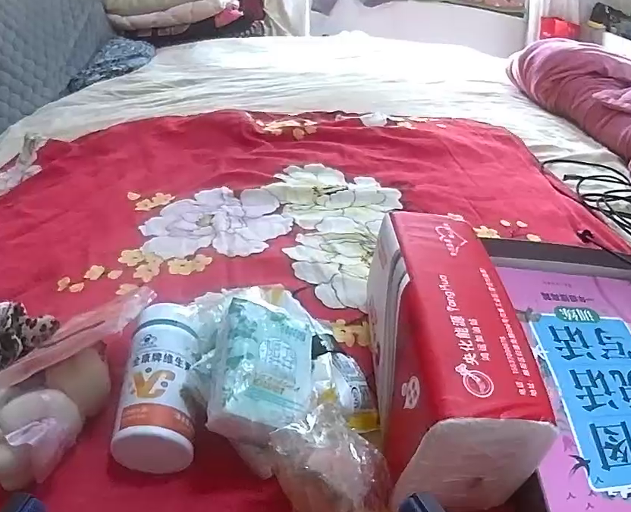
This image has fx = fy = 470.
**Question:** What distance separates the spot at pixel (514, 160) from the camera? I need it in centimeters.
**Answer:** 67.8 centimeters

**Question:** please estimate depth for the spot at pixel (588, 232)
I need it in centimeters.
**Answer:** 48.2 centimeters

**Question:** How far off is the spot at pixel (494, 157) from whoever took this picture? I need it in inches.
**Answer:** 26.6 inches

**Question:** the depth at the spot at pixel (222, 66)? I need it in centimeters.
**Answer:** 125.6 centimeters

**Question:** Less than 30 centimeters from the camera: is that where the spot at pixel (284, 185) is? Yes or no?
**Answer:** no

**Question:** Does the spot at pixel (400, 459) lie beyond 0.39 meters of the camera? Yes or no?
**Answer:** no

